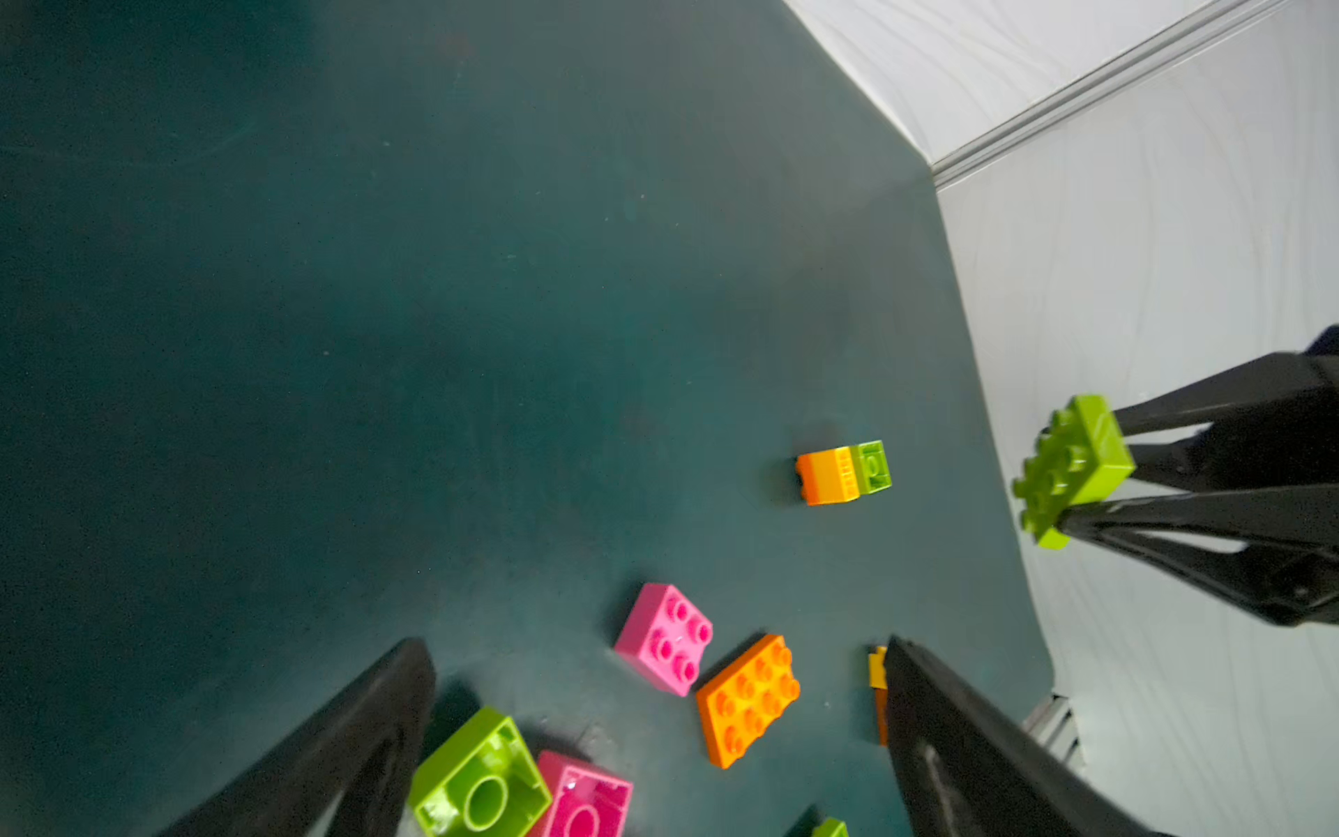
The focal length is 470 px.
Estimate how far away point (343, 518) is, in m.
0.147
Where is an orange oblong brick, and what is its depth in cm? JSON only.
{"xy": [750, 692], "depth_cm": 22.9}
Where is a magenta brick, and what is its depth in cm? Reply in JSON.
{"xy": [667, 629], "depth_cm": 19.8}
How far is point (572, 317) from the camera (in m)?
0.220
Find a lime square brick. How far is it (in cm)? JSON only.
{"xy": [1081, 463], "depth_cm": 16.9}
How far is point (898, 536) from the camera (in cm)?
37.7
